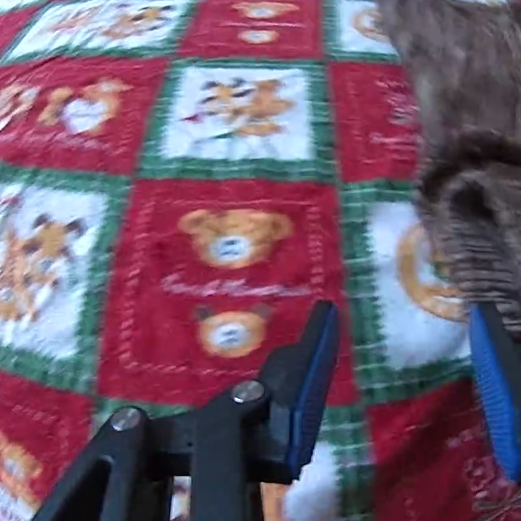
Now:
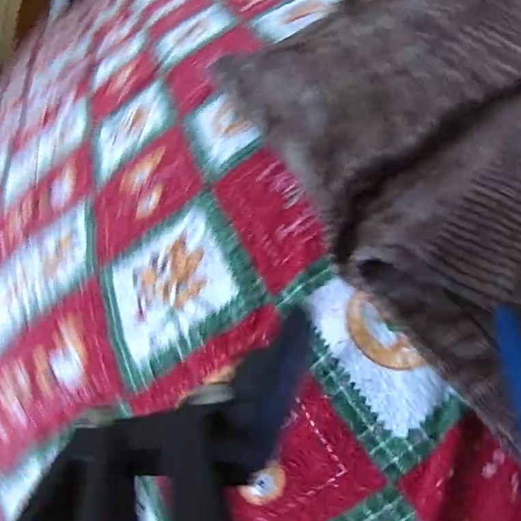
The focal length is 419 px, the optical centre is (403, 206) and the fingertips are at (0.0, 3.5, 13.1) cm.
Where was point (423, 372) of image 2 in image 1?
[444, 324]
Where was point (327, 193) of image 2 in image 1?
[443, 133]
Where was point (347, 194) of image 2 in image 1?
[459, 145]
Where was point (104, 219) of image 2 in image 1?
[204, 22]
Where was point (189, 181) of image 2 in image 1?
[308, 44]
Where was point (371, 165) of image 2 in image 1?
[489, 138]
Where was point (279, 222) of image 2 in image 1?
[378, 129]
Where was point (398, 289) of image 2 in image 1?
[476, 242]
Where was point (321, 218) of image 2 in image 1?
[425, 149]
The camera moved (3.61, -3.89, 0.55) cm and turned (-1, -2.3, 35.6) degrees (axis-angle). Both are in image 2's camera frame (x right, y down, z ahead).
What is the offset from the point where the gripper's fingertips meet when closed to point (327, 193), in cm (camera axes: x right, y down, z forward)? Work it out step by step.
Match in image 1: (443, 133)
Lens distortion: small
Without the rotation = (443, 133) rotated by (1, 2.3, -35.6) degrees = (407, 111)
Shift in y = 111 - 193 = -82 px
Pixels from centre = 111 - 206 = -95 px
Depth = (focal length · move down - pixels from centre · move ahead) / shift = (419 · (-3.89) - (-95) · 0.55) / (-82) = (-1629.91 - (-52.25)) / (-82) = -1577.66 / (-82) = 19.2 cm
Right of the camera = (x - centre x) · depth / focal length = (327 - 403) · 19.2 / 419 = -3.5 cm
Down from the camera = (y - centre y) · depth / focal length = (193 - 206) · 19.2 / 419 = -0.6 cm
From the fingertips = (right, down, depth) - fingertips = (-3.5, -0.6, 19.2) - (0.0, 3.5, 13.1) = (-3.5, -4.1, 6.1) cm
Between the fingers? no
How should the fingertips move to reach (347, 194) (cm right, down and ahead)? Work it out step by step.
Match in image 1: (459, 145)
Lens distortion: small
Without the rotation = (459, 145) rotated by (1, 2.3, -35.6) degrees = (427, 111)
Shift in y = 111 - 194 = -83 px
Pixels from centre = 111 - 206 = -95 px
Depth = (focal length · move down - pixels from centre · move ahead) / shift = (419 · (-3.89) - (-95) · 0.55) / (-83) = (-1629.91 - (-52.25)) / (-83) = -1577.66 / (-83) = 19.0 cm
Right of the camera = (x - centre x) · depth / focal length = (347 - 403) · 19.0 / 419 = -2.5 cm
Down from the camera = (y - centre y) · depth / focal length = (194 - 206) · 19.0 / 419 = -0.5 cm
From the fingertips = (right, down, depth) - fingertips = (-2.5, -0.5, 19.0) - (0.0, 3.5, 13.1) = (-2.5, -4.0, 5.9) cm
Between the fingers? no
